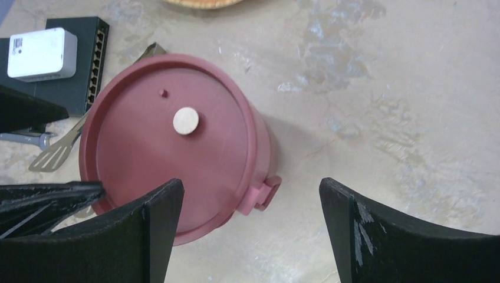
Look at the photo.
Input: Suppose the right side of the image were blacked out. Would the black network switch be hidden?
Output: No
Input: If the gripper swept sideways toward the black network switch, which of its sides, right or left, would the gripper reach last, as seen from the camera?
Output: Left
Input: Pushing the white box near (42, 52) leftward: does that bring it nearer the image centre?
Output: No
